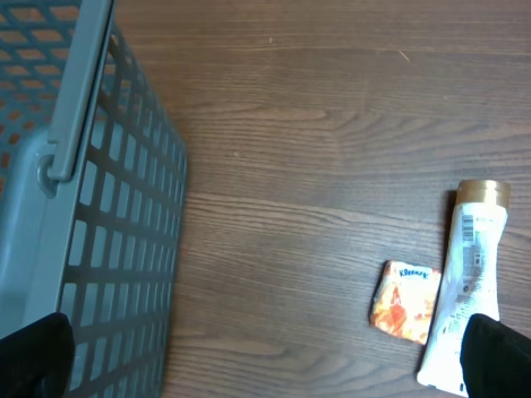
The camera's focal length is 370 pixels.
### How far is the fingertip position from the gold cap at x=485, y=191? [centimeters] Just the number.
34.5

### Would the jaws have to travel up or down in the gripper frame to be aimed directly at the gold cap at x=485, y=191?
down

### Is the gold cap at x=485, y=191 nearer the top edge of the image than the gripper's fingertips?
yes

